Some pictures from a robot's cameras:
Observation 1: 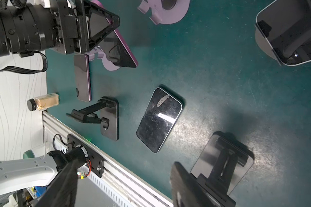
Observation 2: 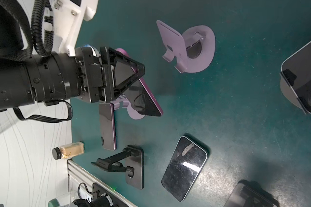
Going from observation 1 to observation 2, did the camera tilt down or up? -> Up.
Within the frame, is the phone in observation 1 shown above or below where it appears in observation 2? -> Above.
